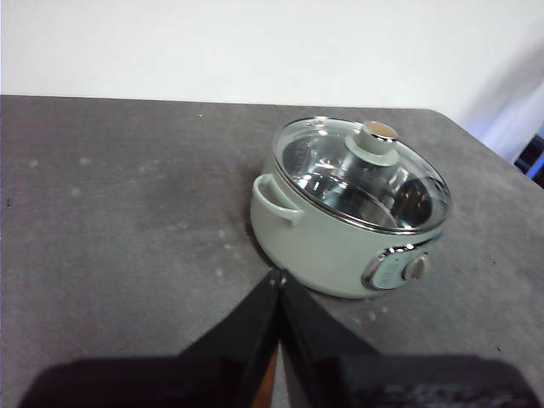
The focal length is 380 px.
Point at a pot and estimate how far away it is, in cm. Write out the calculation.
Position in the image: (327, 242)
Edges: (263, 170), (432, 243)
Size in pixels = √((432 - 263)² + (243 - 170)²) = 184 px
Physical size ≈ 21.3 cm
Depth = focal length · physical size / size in pixels = 380 · 21.3 / 184 = 44.0 cm
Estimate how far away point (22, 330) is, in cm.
36.8
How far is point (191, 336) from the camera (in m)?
0.409
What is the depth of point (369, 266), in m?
0.431
